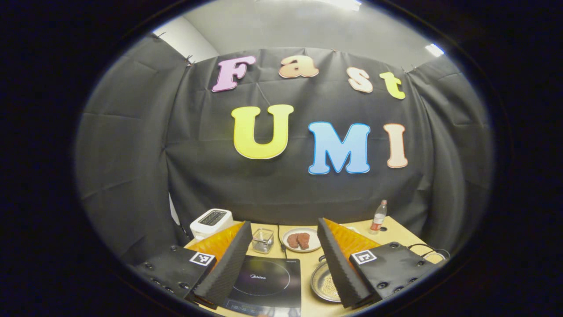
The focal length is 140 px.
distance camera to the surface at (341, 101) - 72.6 centimeters.
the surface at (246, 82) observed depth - 77.2 centimeters.
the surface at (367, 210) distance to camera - 73.9 centimeters.
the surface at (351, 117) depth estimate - 72.9 centimeters.
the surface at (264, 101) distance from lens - 76.7 centimeters.
